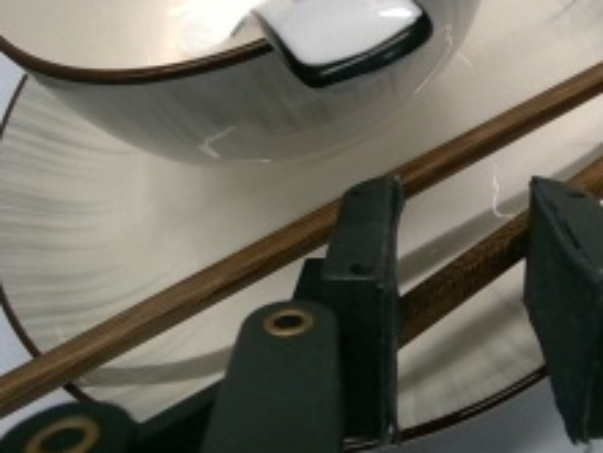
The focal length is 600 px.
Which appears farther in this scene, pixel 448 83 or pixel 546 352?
pixel 448 83

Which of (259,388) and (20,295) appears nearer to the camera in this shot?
(259,388)

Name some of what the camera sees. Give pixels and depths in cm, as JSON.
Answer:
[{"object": "plate", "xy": [590, 17], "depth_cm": 15.2}, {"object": "white spoon", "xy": [335, 23], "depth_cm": 7.3}]

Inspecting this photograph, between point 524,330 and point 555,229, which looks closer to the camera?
point 555,229

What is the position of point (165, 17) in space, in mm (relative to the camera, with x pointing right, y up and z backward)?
(-36, 57, -168)

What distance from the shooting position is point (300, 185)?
165mm

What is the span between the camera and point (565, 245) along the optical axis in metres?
0.074

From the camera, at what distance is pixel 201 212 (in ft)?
0.561

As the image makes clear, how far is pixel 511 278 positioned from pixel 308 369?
0.234 ft

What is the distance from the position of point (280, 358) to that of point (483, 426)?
7.9 cm

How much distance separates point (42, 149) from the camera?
179mm

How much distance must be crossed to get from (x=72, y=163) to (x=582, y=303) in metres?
0.152

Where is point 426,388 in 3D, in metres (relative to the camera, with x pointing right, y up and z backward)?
(0.025, -0.032, -0.116)

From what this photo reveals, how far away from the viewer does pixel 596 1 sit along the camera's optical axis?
0.150 metres

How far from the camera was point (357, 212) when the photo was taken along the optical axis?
0.089m

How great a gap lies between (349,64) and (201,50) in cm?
11.0

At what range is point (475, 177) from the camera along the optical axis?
149mm

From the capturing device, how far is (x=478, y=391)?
0.340 ft
